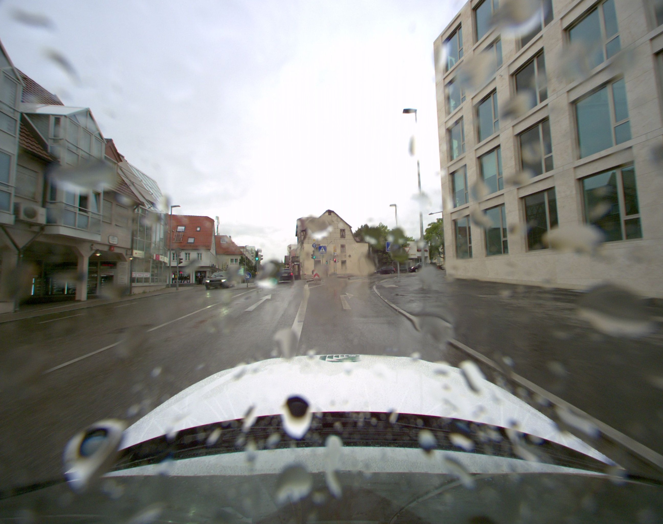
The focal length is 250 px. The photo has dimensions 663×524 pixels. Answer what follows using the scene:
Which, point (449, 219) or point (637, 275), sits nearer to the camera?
point (637, 275)

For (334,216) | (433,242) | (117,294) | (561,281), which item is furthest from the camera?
(433,242)

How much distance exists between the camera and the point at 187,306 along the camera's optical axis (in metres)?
9.62

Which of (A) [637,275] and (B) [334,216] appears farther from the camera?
(B) [334,216]

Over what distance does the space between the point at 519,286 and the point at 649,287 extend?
4318mm

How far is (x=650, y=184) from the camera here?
30.9ft

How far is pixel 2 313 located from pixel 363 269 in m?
43.6

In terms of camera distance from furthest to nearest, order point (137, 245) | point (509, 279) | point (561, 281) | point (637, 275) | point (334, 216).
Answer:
1. point (334, 216)
2. point (137, 245)
3. point (509, 279)
4. point (561, 281)
5. point (637, 275)

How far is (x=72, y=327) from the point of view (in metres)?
6.52

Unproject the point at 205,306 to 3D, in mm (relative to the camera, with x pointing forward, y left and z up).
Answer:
(9161, 4834, -1693)

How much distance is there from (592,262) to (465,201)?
892cm

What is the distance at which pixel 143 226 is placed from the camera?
815 inches

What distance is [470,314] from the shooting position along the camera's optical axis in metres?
6.81

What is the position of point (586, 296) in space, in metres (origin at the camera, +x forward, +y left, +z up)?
(9.67, -9.76, -1.37)

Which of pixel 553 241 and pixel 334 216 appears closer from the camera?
pixel 553 241

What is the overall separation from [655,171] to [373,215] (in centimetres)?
1394

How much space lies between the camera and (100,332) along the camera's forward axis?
5.99m

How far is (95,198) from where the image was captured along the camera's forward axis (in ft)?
43.3

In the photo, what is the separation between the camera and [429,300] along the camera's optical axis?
948 cm

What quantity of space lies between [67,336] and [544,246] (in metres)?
19.1

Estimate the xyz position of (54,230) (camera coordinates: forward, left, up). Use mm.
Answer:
(11077, 12571, 1319)

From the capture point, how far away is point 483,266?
16787 millimetres

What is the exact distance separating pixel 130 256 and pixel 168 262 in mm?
8324
